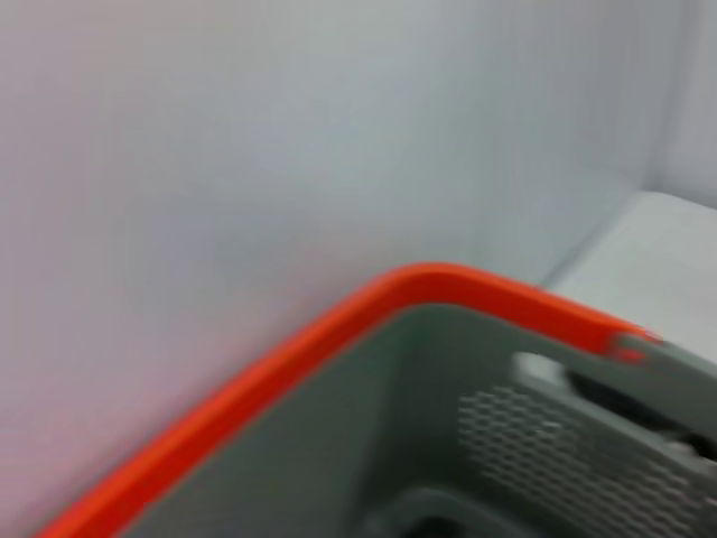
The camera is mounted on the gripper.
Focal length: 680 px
### Next: depth of the surface at (439, 494) minus depth of the surface at (111, 72). In cm, please.
23.9

### What's the z-distance of the surface at (555, 160) from the camera? In cm, please.
53.1

### Give me the direct distance from the surface at (108, 92) to the surface at (555, 160). In cm, please.
37.8

### Distance of the surface at (681, 503) from the lens? In cm, please.
37.6

